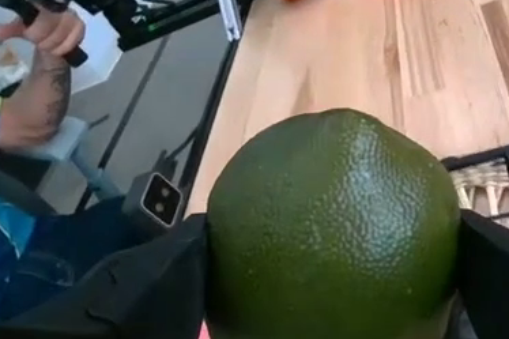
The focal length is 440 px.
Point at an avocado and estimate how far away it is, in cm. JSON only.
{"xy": [334, 214], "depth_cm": 8.7}
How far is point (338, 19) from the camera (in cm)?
55.8
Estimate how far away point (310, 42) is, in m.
0.550
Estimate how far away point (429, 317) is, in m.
0.091
